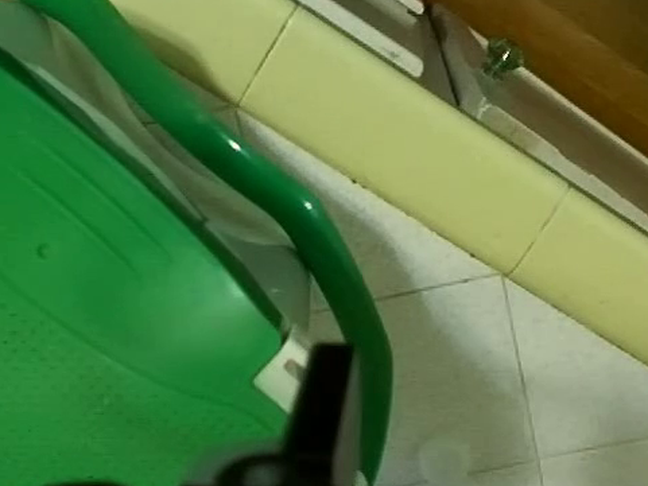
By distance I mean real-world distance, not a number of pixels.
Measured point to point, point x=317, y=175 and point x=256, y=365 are 9.2 in apart.
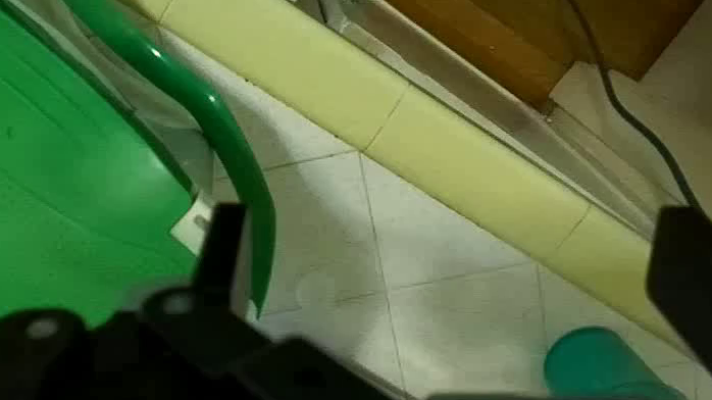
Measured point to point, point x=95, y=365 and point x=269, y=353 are 1.2 in apart.
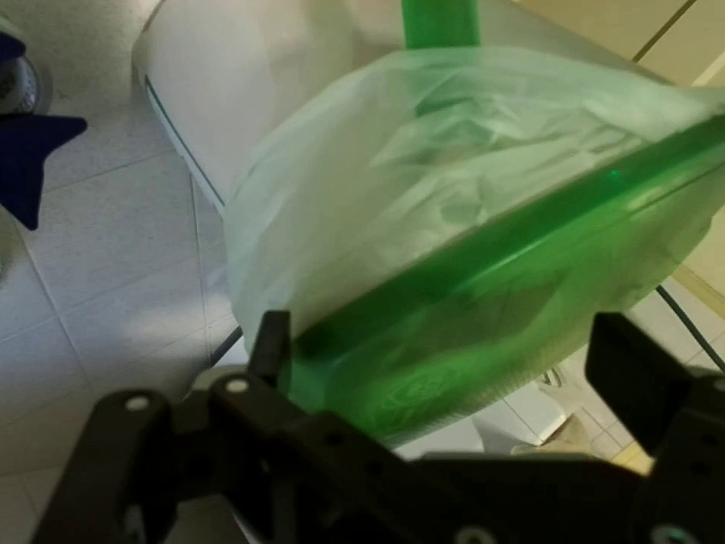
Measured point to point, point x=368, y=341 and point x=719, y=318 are 29.8 in apart.
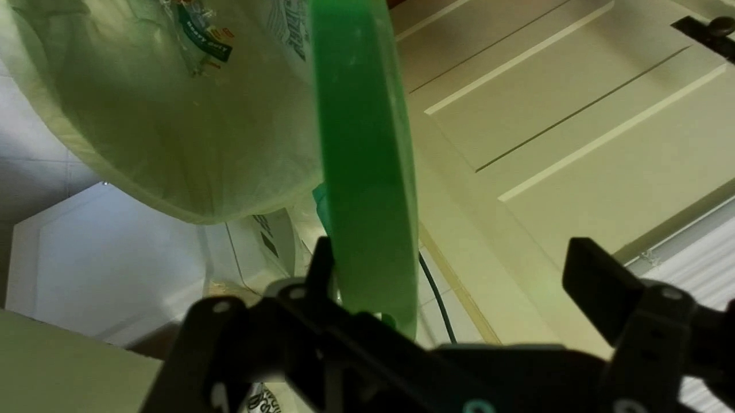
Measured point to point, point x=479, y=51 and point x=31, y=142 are 44.6 in apart.
